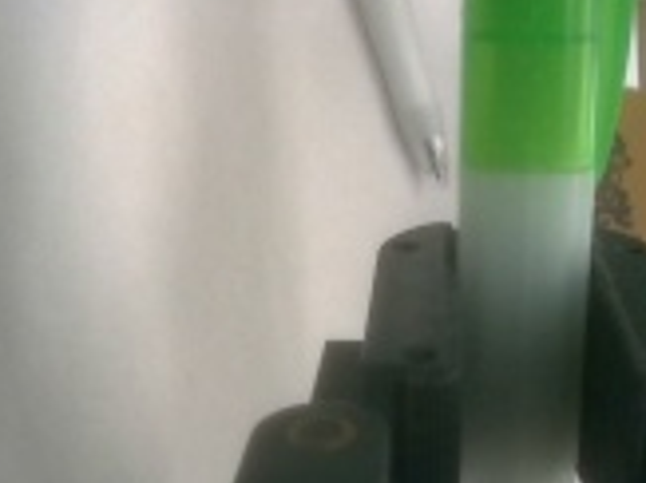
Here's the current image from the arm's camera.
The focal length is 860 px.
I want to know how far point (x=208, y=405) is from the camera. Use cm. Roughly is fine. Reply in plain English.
Depth: 15 centimetres.
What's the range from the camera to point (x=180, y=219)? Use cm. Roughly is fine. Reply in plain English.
Roughly 15 centimetres from the viewpoint.
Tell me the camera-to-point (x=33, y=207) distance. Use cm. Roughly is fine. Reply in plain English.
12 centimetres.
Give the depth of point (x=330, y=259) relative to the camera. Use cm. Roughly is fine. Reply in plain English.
Approximately 18 centimetres.
